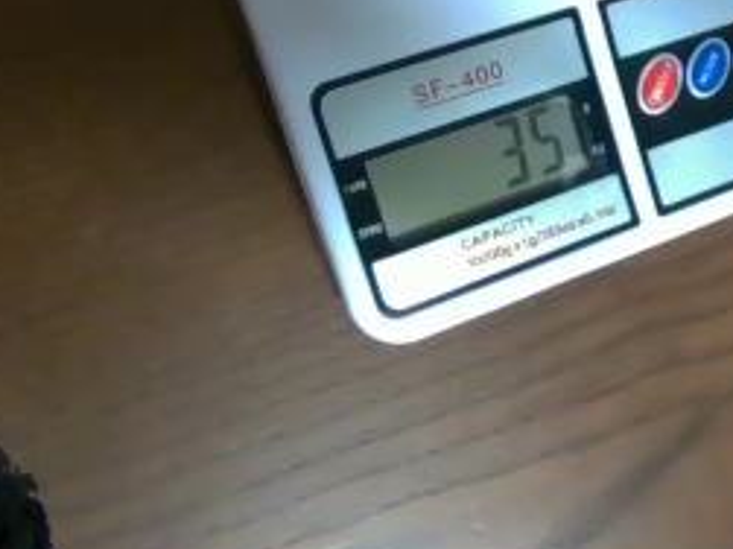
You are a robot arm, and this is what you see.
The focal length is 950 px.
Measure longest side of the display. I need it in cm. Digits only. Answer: 5.1
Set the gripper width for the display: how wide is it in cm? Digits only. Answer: 1.9
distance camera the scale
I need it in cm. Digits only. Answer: 22.6
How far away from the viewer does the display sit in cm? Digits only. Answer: 22.3
